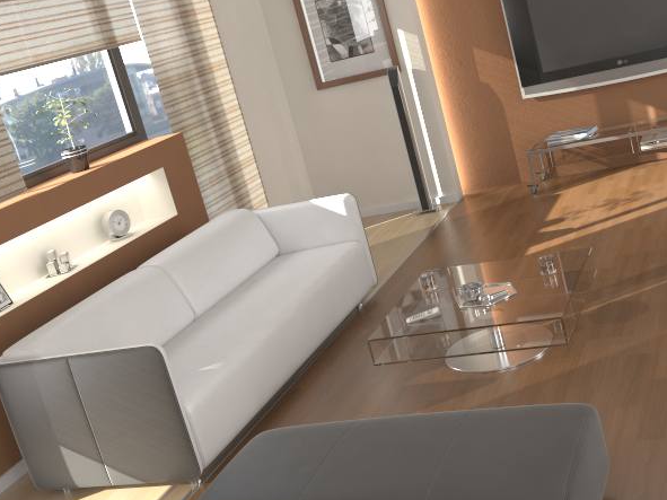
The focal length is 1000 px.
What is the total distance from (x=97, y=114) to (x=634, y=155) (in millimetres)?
3984

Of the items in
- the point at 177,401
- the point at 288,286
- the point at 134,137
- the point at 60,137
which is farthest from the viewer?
the point at 134,137

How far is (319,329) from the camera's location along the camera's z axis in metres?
5.32

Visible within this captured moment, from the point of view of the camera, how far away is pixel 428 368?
15.7 ft

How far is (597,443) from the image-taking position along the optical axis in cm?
320

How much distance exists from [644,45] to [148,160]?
368cm

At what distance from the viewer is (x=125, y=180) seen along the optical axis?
5992 millimetres

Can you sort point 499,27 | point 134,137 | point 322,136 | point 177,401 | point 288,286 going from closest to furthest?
point 177,401, point 288,286, point 134,137, point 499,27, point 322,136

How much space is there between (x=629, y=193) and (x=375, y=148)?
7.14ft

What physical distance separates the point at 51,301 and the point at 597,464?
316 centimetres

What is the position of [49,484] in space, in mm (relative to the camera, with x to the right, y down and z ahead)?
(-1246, 1031, 4525)

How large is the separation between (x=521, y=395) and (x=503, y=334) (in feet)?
1.09

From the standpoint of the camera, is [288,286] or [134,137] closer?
[288,286]

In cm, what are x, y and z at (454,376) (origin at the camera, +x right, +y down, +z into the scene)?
(56, 58, 462)

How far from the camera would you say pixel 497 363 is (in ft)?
15.1

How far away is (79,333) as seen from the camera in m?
4.61

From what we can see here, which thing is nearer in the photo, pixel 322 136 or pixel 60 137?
pixel 60 137

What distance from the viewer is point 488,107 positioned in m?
7.88

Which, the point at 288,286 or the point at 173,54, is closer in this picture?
the point at 288,286

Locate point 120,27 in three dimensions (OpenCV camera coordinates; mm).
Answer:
(-1323, -1384, 6285)

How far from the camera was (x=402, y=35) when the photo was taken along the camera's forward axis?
25.2 feet

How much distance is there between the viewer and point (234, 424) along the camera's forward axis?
4.46 meters

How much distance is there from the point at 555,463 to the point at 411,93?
523 centimetres
